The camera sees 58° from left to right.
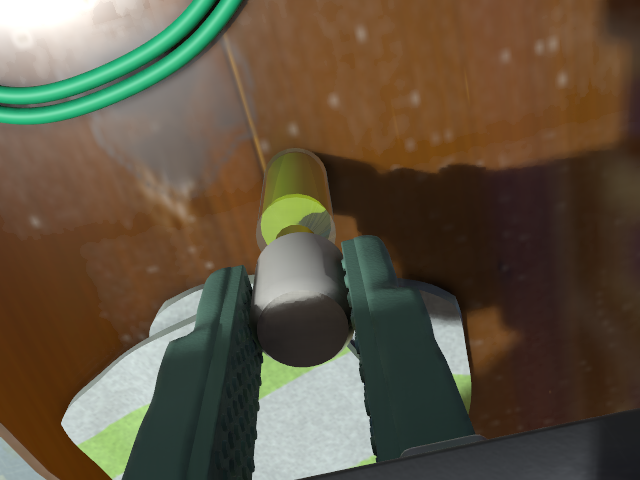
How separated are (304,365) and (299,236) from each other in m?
0.03

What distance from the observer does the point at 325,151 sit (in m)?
0.23

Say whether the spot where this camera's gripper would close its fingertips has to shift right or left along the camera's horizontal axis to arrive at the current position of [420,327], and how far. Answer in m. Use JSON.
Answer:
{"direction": "right", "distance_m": 0.023}

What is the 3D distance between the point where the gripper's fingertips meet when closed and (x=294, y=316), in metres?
0.02

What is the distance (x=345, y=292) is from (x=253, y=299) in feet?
0.07

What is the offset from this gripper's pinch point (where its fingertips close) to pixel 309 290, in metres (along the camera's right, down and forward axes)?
(0.002, -0.001, -0.023)

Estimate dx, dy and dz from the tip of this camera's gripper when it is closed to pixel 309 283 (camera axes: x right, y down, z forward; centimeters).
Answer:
(0.2, -0.2, -2.2)

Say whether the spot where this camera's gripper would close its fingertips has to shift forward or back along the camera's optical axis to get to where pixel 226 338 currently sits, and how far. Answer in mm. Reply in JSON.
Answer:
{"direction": "back", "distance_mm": 34}

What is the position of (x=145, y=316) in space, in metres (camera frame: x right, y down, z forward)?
(-0.077, 0.034, 0.257)

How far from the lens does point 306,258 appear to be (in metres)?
0.14

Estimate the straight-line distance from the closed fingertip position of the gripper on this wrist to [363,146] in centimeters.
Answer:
9.3

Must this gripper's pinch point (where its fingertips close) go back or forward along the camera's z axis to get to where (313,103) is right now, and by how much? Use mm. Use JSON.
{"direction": "forward", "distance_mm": 68}

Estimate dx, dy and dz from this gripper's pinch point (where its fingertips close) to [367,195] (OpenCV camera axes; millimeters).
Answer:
(24, -30, 85)

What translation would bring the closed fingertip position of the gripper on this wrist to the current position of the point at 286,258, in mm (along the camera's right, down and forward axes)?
(-3, -7, -12)

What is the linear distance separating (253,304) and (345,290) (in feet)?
0.07

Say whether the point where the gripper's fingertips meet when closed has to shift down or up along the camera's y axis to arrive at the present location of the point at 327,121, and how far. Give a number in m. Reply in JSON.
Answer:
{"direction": "up", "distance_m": 0.057}

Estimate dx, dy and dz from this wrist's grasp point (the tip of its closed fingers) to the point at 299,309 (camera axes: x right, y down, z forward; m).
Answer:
(0.000, 0.004, -0.021)

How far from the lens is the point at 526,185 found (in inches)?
9.36

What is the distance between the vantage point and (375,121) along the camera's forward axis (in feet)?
0.73

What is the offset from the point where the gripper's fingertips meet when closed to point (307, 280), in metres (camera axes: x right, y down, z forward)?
(0.002, -0.003, -0.022)
